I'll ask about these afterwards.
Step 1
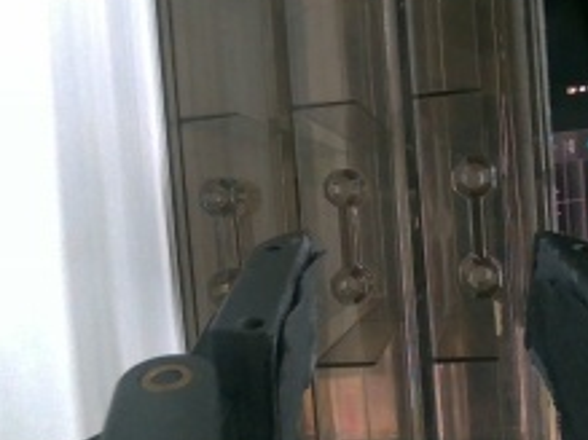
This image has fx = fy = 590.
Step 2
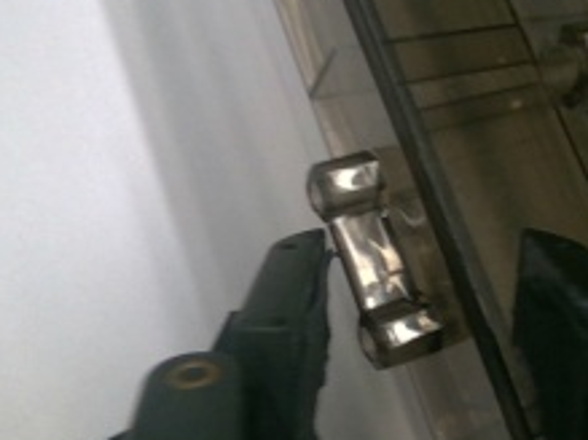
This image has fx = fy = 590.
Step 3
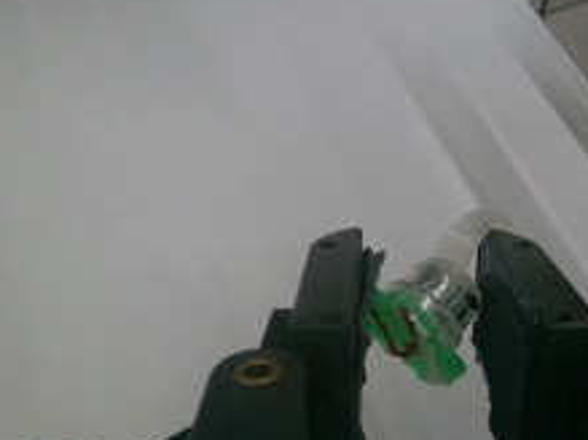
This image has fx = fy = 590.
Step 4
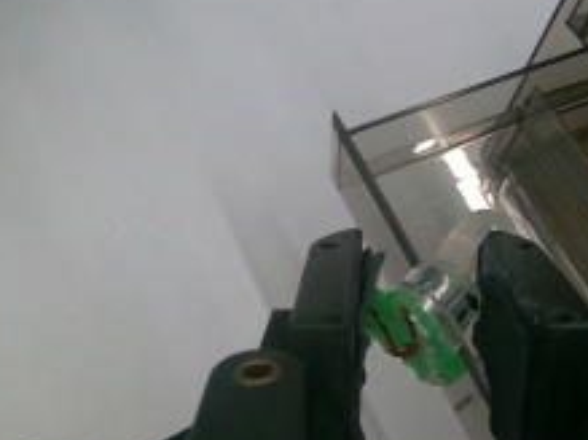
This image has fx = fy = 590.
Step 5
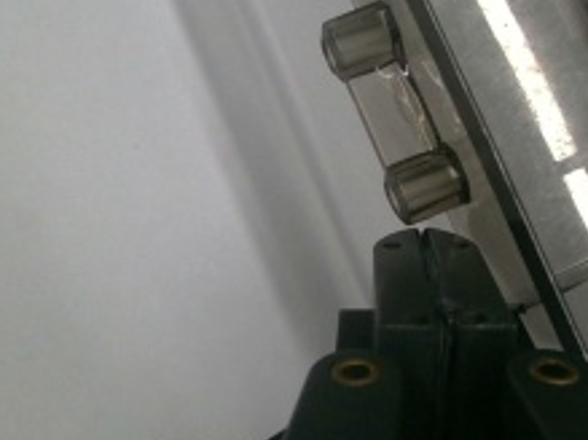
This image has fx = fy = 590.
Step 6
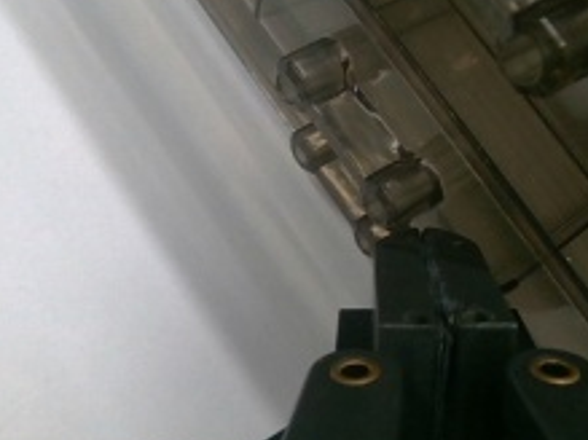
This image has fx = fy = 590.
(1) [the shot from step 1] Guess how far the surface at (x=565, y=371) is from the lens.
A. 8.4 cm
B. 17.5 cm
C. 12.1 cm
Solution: A
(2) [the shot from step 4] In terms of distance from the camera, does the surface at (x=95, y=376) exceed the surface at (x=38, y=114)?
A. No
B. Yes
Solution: A
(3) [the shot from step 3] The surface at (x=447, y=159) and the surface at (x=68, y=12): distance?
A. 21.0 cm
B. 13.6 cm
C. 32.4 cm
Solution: B
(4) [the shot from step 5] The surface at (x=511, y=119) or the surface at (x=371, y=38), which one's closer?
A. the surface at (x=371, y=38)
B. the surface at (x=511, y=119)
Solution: A
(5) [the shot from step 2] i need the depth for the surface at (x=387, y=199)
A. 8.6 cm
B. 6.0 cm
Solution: A
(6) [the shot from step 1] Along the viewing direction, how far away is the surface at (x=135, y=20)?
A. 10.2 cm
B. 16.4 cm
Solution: B
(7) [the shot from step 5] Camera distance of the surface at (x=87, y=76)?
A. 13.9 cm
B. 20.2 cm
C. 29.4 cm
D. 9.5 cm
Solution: A
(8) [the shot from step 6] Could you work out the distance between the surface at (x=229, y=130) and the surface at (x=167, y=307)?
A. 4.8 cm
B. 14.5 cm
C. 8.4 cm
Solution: A
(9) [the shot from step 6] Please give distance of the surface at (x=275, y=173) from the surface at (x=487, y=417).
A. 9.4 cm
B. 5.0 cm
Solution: A
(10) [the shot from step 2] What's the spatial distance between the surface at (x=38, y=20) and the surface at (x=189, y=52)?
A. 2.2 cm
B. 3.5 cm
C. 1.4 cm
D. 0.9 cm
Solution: B
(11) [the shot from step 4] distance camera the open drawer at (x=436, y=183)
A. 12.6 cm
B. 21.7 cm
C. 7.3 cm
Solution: B
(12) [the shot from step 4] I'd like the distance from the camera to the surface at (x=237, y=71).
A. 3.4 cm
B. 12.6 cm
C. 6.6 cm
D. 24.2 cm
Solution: D
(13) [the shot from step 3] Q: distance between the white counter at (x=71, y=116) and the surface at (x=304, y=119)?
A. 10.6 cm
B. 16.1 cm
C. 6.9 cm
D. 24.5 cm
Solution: C
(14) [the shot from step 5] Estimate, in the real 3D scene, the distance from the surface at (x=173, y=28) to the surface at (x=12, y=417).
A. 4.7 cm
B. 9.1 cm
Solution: B
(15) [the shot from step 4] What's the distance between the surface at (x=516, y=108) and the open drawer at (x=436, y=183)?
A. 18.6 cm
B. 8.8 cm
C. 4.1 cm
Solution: C
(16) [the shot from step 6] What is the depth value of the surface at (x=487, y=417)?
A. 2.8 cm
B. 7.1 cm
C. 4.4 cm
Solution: B
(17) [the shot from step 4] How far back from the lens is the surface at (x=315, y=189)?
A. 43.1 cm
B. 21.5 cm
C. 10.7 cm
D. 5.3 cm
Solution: B
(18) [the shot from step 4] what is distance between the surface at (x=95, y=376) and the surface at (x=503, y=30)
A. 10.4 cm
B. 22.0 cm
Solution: B
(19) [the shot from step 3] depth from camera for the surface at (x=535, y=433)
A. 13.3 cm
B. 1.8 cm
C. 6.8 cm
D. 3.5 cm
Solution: C
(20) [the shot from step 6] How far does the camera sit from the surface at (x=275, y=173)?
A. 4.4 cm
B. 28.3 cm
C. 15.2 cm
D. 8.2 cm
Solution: C
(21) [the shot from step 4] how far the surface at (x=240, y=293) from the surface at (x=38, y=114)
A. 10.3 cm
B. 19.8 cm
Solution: A
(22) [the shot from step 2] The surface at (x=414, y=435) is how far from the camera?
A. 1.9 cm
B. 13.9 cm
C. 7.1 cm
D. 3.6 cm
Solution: B
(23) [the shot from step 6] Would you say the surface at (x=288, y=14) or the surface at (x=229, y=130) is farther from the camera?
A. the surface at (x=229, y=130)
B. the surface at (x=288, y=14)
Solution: A
